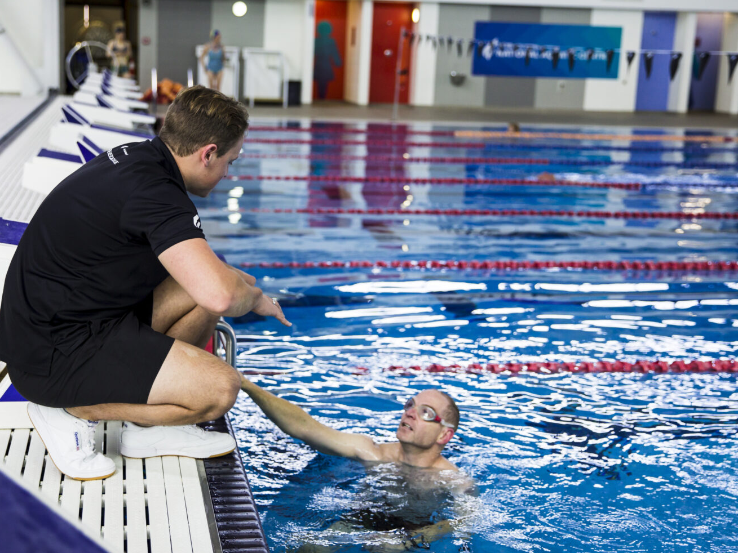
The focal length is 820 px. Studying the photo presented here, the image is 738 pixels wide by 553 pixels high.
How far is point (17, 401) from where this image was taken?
2532mm

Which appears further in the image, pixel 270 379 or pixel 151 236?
pixel 270 379

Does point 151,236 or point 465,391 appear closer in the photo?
point 151,236

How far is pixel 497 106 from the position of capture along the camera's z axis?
20592 mm

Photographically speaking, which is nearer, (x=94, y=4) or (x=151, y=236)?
(x=151, y=236)

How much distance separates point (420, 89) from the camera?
19840mm

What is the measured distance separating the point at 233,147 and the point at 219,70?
50.3ft

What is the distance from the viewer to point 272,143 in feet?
40.6

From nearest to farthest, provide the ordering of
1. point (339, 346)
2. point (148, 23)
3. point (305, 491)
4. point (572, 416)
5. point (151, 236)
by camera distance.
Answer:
point (151, 236) < point (305, 491) < point (572, 416) < point (339, 346) < point (148, 23)

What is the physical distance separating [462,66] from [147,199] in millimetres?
18736

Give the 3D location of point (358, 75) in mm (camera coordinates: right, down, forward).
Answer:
(-241, -4781, 19533)

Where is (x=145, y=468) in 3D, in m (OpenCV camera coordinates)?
(-0.65, 0.55, 2.37)

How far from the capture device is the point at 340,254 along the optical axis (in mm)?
6465

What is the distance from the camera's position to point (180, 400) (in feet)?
7.28

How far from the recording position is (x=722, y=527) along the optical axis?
3.07 metres

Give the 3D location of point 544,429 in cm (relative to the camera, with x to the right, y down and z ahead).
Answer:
(79, 69, 372)

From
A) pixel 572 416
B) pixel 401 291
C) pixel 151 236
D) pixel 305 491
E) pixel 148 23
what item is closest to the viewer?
pixel 151 236

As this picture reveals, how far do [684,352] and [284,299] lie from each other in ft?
7.88

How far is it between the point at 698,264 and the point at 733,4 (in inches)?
633

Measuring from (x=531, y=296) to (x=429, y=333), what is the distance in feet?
3.40

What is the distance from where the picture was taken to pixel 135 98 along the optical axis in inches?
466

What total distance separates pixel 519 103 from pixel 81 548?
20.7 metres

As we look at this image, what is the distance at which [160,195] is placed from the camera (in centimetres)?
200
